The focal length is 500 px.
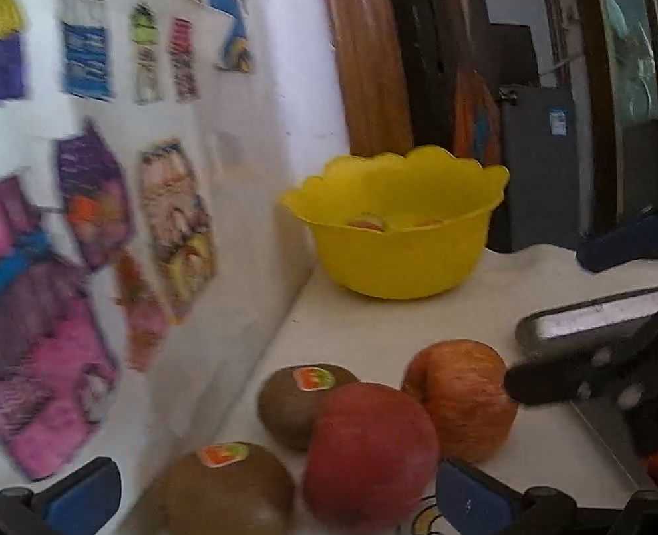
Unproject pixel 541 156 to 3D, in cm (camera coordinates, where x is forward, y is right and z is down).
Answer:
(176.5, 82.3, -45.0)

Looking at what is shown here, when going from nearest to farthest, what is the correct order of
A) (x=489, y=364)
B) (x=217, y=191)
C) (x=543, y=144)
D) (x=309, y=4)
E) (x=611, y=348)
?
1. (x=611, y=348)
2. (x=489, y=364)
3. (x=217, y=191)
4. (x=309, y=4)
5. (x=543, y=144)

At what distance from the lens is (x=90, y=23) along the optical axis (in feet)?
0.682

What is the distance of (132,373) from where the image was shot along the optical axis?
21.8cm

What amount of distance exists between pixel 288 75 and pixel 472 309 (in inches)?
13.50

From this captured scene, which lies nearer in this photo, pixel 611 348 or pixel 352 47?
pixel 611 348

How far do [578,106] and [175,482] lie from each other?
98.79 inches

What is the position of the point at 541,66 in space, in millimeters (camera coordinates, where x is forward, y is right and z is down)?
(2125, 1049, -1014)

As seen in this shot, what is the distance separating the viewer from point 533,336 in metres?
0.362

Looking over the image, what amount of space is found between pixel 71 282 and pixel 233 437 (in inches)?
6.27

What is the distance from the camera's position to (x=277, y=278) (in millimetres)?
475

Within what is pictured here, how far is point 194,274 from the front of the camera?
304mm

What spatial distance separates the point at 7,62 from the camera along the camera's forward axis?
152mm

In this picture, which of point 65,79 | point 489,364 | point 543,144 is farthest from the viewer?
point 543,144

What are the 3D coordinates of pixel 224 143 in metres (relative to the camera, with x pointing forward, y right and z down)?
(0.380, -0.081, -0.100)

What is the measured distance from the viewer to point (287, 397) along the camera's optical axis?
10.51 inches

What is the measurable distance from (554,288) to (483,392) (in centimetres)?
27.9

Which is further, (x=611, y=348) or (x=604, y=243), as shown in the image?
(x=604, y=243)

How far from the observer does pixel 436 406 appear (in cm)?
23.6

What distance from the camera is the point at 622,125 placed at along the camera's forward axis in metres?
2.014

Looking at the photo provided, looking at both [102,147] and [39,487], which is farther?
[102,147]

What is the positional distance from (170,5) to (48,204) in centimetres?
18.4

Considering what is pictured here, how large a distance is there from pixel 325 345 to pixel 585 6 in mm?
2390
